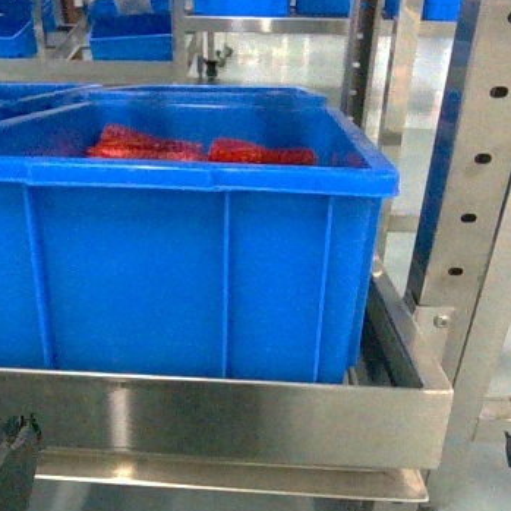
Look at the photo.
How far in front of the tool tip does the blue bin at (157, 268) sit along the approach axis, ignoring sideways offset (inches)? Around 11.2 inches
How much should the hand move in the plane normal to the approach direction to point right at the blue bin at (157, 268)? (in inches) 2.1 inches left / 4.4 inches down
